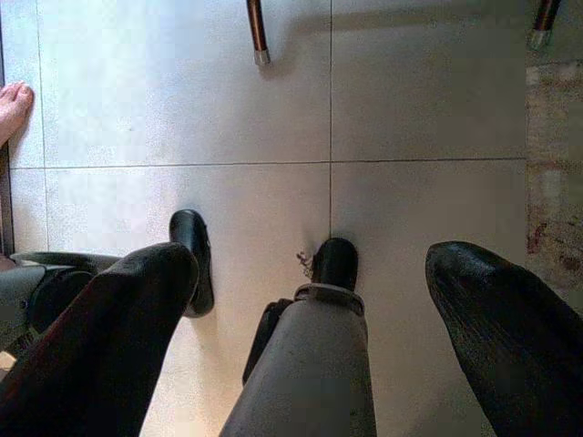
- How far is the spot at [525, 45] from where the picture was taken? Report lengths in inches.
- It's about 21.9 in away.
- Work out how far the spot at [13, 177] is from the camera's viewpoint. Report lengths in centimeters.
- Around 74.5 cm.
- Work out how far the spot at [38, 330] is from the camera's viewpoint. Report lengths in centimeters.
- That's 34.9 cm.
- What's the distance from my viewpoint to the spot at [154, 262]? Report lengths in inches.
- Close to 3.3 in.
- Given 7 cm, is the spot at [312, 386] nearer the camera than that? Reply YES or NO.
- NO
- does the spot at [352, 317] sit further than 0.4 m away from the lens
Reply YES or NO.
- NO
